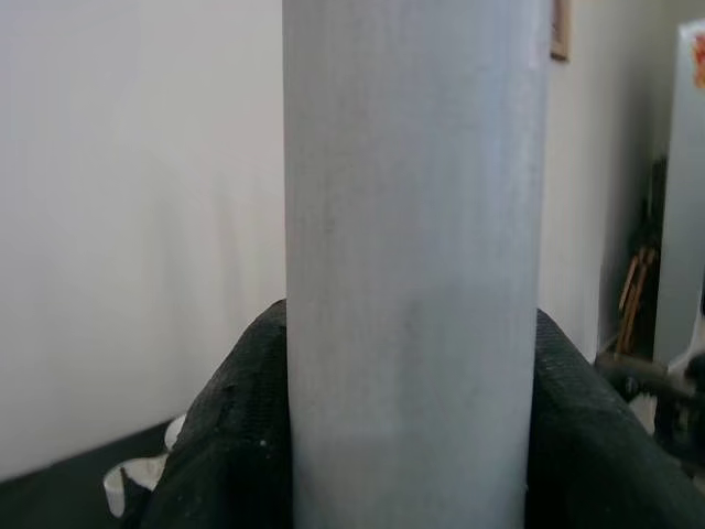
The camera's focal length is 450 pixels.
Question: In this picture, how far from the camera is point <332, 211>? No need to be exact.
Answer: Looks like 6cm.

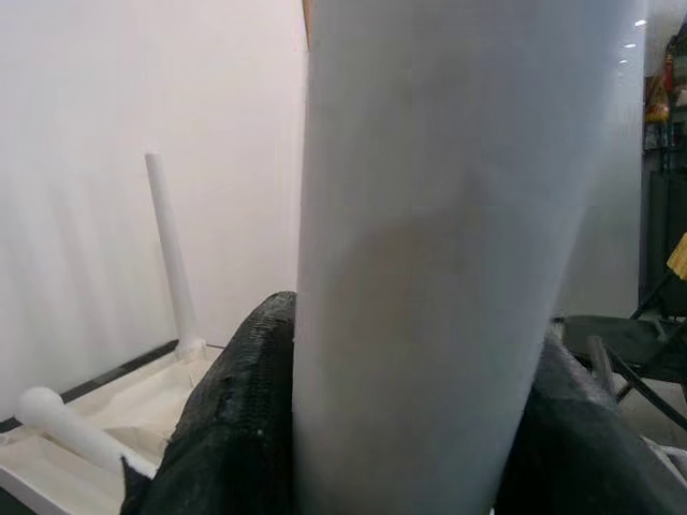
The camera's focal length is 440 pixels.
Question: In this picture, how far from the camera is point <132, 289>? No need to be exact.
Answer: Looks like 82cm.

